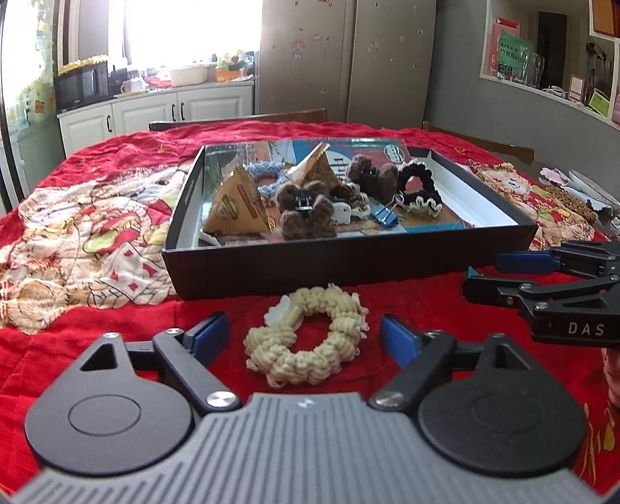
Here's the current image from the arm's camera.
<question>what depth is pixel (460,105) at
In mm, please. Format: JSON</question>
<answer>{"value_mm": 1181}</answer>
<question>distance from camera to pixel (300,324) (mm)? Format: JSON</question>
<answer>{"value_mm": 164}</answer>
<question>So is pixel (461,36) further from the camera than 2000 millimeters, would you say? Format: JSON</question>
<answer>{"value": false}</answer>
